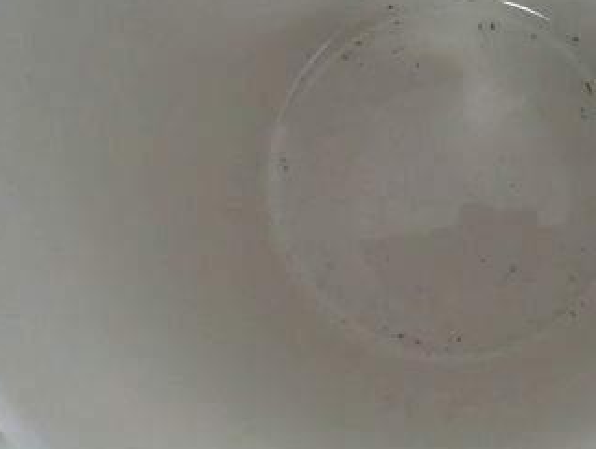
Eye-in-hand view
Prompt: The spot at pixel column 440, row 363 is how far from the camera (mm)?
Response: Estimated at 125 millimetres.

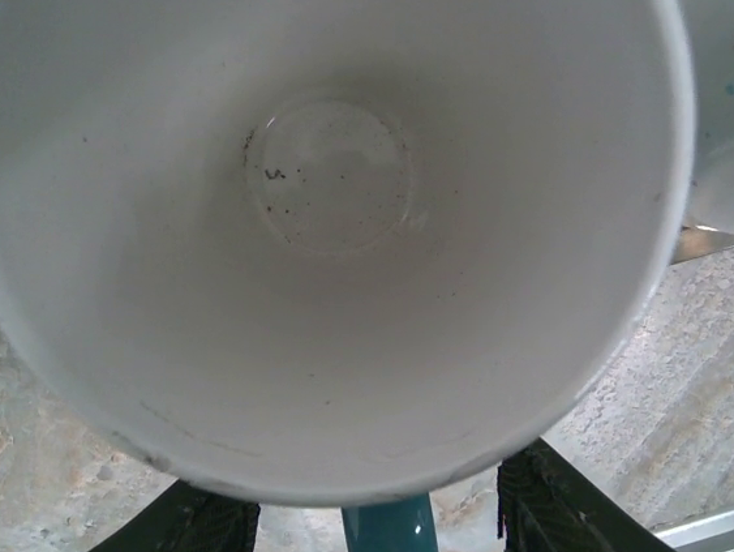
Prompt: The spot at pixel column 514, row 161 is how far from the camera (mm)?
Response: Estimated at 89 millimetres.

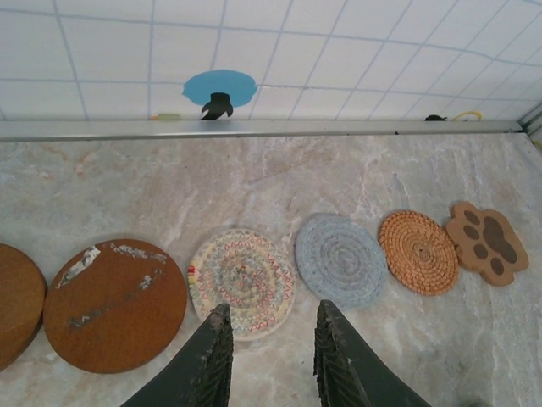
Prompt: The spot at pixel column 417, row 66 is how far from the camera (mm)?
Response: Estimated at 457 millimetres.

